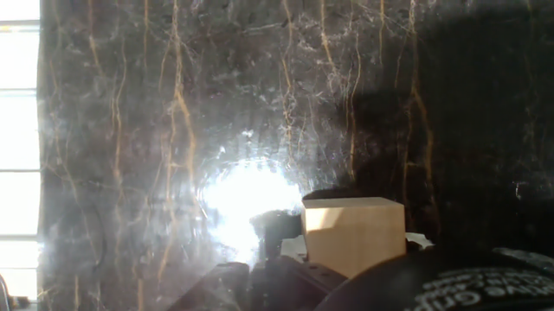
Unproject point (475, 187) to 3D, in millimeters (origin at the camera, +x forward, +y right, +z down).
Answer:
(240, 118, 18)

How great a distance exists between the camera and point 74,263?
24.8 centimetres

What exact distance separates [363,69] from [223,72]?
8.8 cm

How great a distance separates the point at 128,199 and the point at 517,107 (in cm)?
24.7

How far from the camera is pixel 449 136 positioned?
0.791 feet

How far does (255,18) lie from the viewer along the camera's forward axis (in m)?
0.247

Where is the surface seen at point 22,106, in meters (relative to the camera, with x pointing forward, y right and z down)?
(0.251, -0.167, -0.033)

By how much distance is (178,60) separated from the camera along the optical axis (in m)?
0.248

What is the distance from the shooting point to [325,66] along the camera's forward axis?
0.245 meters

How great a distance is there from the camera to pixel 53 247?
249mm

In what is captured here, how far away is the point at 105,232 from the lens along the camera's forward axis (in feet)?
0.812

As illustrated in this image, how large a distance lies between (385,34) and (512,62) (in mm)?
79

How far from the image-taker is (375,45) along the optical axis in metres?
0.244

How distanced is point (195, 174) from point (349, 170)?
0.316ft

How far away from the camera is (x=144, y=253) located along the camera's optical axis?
0.809 ft

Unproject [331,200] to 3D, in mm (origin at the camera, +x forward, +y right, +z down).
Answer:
(216, 27, 24)

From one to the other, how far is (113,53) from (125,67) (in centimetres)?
1.2

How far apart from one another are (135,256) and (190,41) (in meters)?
0.139
